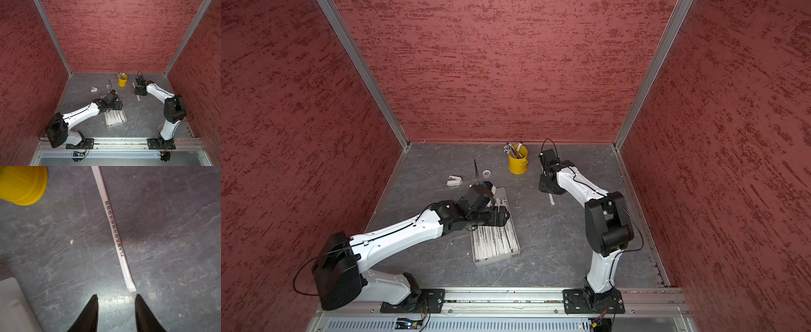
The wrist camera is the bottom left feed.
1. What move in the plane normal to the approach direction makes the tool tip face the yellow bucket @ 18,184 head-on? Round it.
The horizontal and vertical correction to target the yellow bucket @ 18,184 is 0.14 meters left and 0.10 meters up.
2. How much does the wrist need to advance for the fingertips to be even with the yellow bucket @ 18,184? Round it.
Projected onto the approach axis, the distance from the fingertips to the yellow bucket @ 18,184 comes to 0.09 meters.
